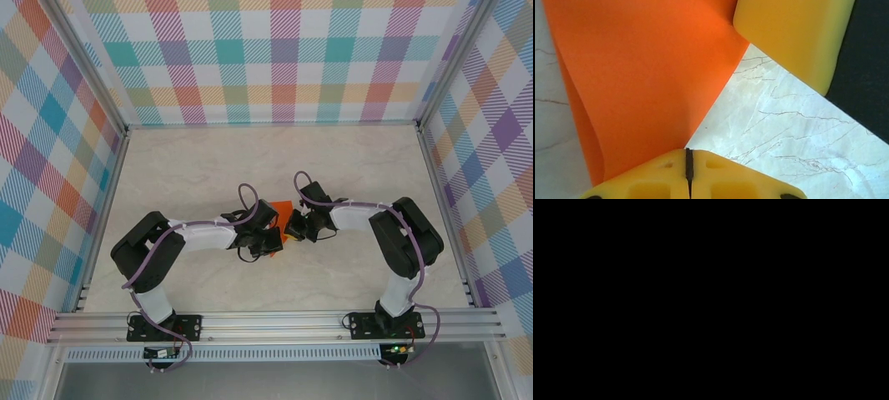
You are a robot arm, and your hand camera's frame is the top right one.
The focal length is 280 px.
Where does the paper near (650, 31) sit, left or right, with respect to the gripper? left
